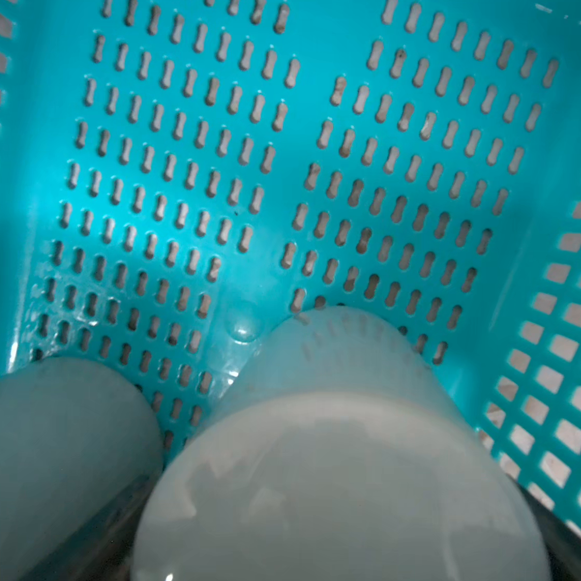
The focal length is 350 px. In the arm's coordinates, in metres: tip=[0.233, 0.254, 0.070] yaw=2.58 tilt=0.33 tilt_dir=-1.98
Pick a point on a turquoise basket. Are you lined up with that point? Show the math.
Turquoise basket: at (133, 172)
Where the gripper would land: (333, 402)
Error right in the picture ≈ -0.079 m
Error up in the picture ≈ 0.088 m
Picture right, in the arm's axes = (cos(yaw), sin(yaw)) = (cos(2.58), sin(2.58)) = (-0.846, 0.533)
Picture up, in the arm's axes = (-sin(yaw), cos(yaw)) = (-0.533, -0.846)
Move = error right × picture right + error up × picture up = -0.079 × (-0.846, 0.533) + 0.088 × (-0.533, -0.846) = (0.020, -0.117) m
Target = tip + move = (0.233, 0.254) + (0.020, -0.117) = (0.253, 0.137) m
Distance to move = √(0.020² + (-0.117)²) = 0.119 m
Lined up (within 0.02 m)? 0.119 ≥ 0.02, so no
